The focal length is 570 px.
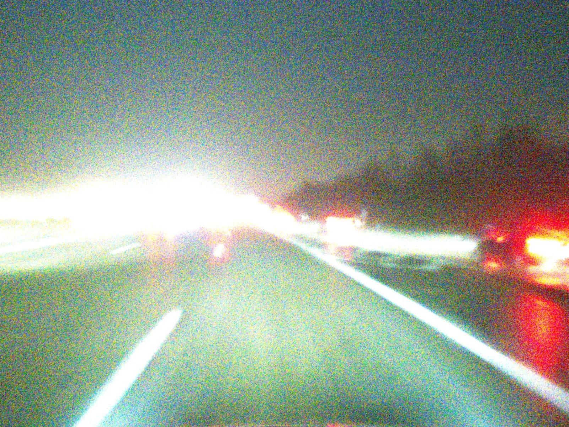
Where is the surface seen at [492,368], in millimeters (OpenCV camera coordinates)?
(2106, 1489, 5843)

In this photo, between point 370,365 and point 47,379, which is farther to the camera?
point 370,365

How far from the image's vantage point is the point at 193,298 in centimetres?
1004

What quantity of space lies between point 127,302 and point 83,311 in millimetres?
1002

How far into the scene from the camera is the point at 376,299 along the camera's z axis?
10.5 m

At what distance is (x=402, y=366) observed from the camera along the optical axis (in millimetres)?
5826

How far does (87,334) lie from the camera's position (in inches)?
286

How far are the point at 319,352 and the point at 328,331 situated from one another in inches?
45.3

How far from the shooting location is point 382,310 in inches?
361

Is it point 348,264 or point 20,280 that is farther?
point 348,264

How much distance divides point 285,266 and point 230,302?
20.9 ft

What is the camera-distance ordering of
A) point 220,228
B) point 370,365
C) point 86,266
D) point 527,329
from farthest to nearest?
point 220,228
point 86,266
point 527,329
point 370,365

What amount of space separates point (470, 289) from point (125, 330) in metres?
7.44

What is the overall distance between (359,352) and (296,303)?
11.4ft

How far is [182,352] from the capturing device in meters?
6.34

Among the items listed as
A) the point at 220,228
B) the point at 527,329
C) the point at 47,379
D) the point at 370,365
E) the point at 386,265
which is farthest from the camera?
the point at 220,228

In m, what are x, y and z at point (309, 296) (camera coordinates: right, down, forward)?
(0.46, 1.45, 10.50)

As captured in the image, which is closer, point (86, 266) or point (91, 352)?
point (91, 352)

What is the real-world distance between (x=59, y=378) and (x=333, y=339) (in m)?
3.22

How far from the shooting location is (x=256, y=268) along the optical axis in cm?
1542

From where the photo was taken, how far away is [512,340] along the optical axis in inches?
277

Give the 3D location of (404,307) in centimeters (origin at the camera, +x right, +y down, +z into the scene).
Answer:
(202, 151, 970)

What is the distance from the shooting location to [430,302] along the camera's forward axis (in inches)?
372
